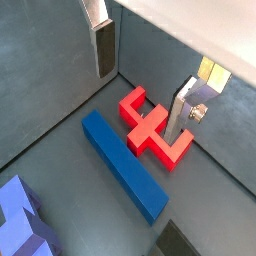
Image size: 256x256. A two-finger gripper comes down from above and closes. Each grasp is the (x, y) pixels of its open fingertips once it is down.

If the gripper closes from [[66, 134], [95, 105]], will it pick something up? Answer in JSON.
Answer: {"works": false, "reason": "misses"}

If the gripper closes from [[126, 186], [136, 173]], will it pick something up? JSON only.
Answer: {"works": false, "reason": "too_narrow"}

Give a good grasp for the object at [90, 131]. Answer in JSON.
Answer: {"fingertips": [[105, 188], [137, 149]]}

